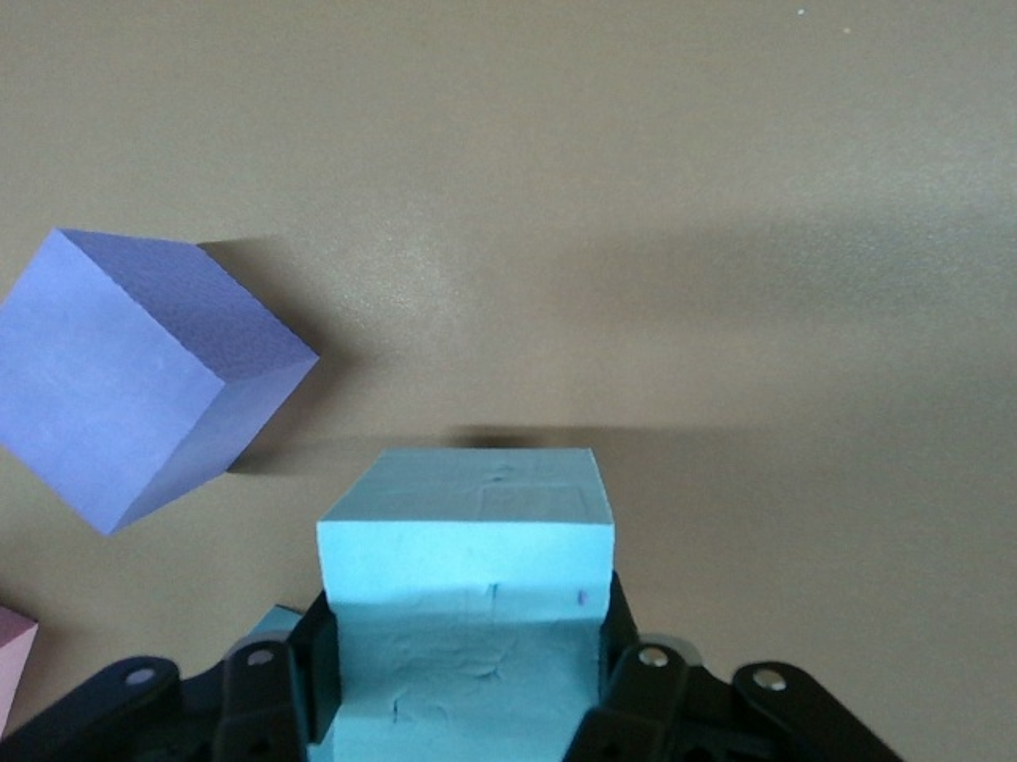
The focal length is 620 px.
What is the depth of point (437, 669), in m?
0.132
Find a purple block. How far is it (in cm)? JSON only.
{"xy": [137, 375], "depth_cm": 16.3}
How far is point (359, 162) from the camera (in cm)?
20.4
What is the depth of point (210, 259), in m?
0.212
